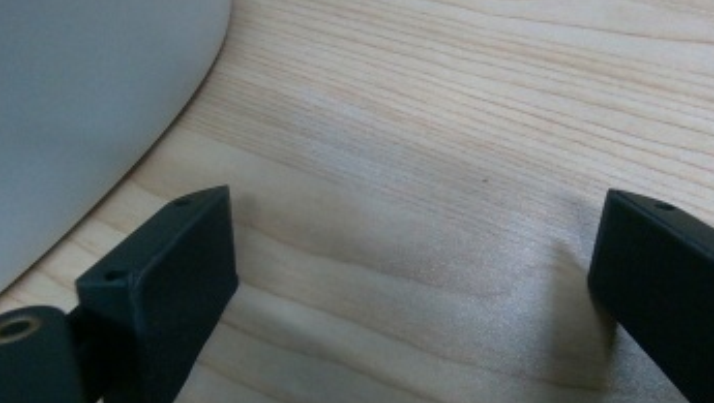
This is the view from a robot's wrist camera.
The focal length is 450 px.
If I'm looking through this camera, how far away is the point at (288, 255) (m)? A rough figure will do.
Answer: roughly 0.12 m
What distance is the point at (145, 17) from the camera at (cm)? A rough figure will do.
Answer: roughly 11 cm
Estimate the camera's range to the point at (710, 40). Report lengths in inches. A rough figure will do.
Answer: roughly 6 in
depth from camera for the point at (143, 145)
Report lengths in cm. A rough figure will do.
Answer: roughly 13 cm
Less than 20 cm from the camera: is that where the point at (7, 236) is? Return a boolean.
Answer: true
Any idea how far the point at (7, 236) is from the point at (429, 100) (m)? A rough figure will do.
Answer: roughly 0.12 m
